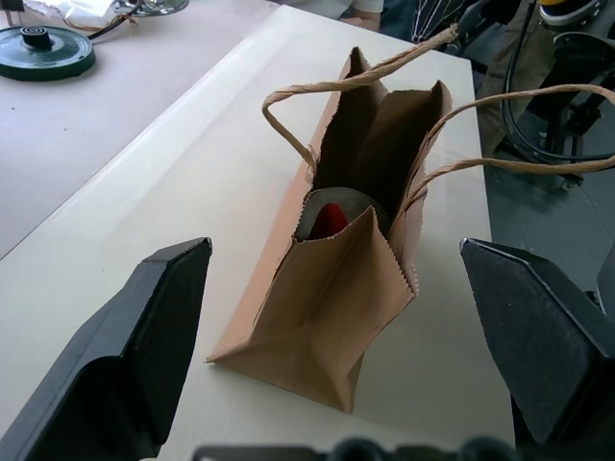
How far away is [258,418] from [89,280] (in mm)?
152

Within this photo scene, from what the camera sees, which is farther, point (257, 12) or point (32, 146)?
point (257, 12)

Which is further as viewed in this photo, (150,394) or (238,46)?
(238,46)

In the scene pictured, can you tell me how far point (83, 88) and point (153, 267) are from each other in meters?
0.436

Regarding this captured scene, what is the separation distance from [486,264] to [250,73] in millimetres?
489

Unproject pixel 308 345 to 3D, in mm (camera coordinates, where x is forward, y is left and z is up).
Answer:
(237, -2, -70)

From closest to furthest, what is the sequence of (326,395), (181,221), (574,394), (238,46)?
(574,394)
(326,395)
(181,221)
(238,46)

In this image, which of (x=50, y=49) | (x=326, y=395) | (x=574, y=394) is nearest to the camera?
(x=574, y=394)

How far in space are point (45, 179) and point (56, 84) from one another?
156 mm

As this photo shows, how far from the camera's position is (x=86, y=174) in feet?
1.093

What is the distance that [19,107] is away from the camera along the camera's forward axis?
37.4 cm

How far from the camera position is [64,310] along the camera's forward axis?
0.250m

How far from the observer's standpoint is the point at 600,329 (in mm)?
61

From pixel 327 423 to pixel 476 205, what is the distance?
0.280 metres

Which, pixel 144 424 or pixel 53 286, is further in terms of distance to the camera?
pixel 53 286

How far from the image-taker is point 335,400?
232 millimetres

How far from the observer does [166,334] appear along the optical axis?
0.071 m

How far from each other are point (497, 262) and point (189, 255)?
0.233 ft

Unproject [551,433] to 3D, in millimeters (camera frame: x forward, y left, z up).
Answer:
(67, -44, -36)

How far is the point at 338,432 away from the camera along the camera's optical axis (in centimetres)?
23.3

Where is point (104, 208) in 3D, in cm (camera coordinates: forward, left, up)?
(31.3, 16.7, 2.0)

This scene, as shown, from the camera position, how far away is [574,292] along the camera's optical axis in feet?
0.225

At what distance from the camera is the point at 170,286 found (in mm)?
74
